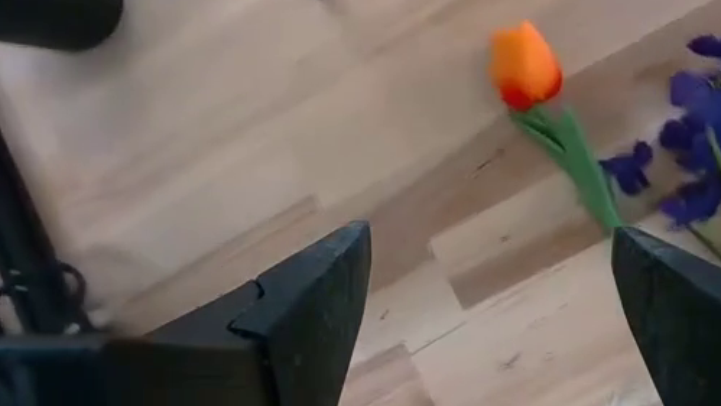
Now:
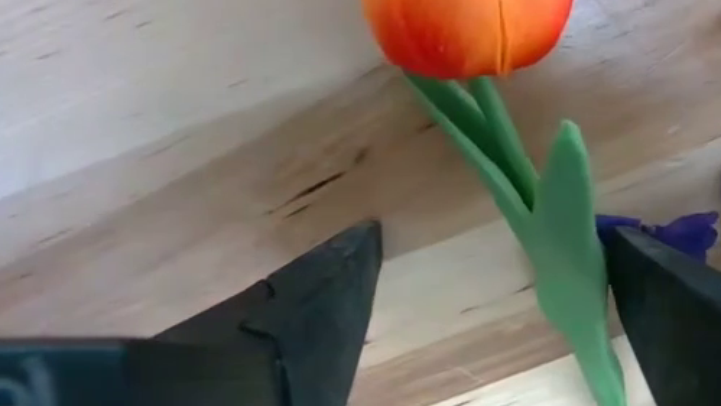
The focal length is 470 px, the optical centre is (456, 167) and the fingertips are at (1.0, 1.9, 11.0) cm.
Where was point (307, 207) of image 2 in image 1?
[478, 175]
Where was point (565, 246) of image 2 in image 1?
[580, 160]
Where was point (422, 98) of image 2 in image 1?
[519, 123]
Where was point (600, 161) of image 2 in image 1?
[596, 140]
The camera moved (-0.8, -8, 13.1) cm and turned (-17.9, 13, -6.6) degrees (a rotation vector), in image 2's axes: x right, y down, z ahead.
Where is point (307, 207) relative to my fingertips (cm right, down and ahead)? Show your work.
In image 1: (478, 175)
Lens distortion: small
With the camera's turn undone = (478, 175) rotated by (17.9, -13, 6.6) degrees = (376, 19)
Parallax in y = 19 - 207 = -188 px
Pixels from centre = 19 - 167 = -148 px
Depth = (focal length * move down - pixels from centre * move ahead) / parallax = (470 * (-8) - (-148) * 13.1) / (-188) = (-3760 - (-1938.8)) / (-188) = -1821.2 / (-188) = 9.7 cm
Right of the camera = (x - centre x) * depth / focal length = (307 - 456) * 9.7 / 470 = -3.1 cm
Down from the camera = (y - centre y) * depth / focal length = (207 - 167) * 9.7 / 470 = 0.8 cm
Offset = (right, down, depth) - fingertips = (-3.1, 0.8, 9.7) - (1.0, 1.9, 11.0) = (-4.1, -1.1, -1.3) cm
Between the fingers? maybe
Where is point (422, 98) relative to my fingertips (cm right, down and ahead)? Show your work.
In image 1: (519, 123)
Lens distortion: small
With the camera's turn undone = (519, 123) rotated by (17.9, -13, 6.6) degrees = (426, -32)
Parallax in y = -32 - 98 = -130 px
Pixels from centre = -32 - 167 = -199 px
Depth = (focal length * move down - pixels from centre * move ahead) / parallax = (470 * (-8) - (-199) * 13.1) / (-130) = (-3760 - (-2606.9)) / (-130) = -1153.1 / (-130) = 8.9 cm
Right of the camera = (x - centre x) * depth / focal length = (422 - 456) * 8.9 / 470 = -0.6 cm
Down from the camera = (y - centre y) * depth / focal length = (98 - 167) * 8.9 / 470 = -1.3 cm
Offset = (right, down, depth) - fingertips = (-0.6, -1.3, 8.9) - (1.0, 1.9, 11.0) = (-1.6, -3.2, -2.1) cm
Between the fingers? no
